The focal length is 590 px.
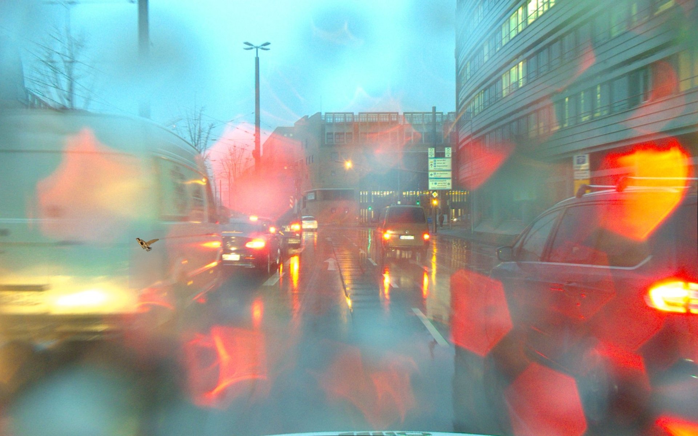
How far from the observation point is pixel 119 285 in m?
5.89

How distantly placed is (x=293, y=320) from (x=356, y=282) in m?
8.77

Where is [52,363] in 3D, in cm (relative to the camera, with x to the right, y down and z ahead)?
(-295, 138, 573)

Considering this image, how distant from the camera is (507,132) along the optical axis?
103ft

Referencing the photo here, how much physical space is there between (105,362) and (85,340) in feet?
0.94

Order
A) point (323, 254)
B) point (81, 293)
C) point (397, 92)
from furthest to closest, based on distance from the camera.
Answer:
point (397, 92)
point (323, 254)
point (81, 293)

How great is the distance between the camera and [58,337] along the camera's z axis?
5.76 m

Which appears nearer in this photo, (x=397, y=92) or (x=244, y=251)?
(x=244, y=251)

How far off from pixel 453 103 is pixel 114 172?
5168cm

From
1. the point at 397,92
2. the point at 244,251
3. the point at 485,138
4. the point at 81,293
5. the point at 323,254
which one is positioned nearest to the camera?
the point at 81,293

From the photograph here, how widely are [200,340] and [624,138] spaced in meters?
21.1

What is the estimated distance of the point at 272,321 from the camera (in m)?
13.9

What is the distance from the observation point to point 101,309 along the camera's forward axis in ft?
19.1

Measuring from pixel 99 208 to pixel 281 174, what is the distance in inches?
930

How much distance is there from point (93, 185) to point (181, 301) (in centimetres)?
167

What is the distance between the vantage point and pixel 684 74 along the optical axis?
14.8m

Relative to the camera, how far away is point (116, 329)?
5837 mm

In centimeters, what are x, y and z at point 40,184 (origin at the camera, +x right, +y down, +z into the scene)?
(-313, -28, 585)

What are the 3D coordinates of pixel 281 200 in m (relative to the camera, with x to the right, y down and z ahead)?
(-3.66, -0.66, 29.47)

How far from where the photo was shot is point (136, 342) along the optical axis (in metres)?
5.89

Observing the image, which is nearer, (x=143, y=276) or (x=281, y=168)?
(x=143, y=276)

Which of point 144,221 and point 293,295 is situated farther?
point 293,295

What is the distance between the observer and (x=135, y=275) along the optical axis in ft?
19.4
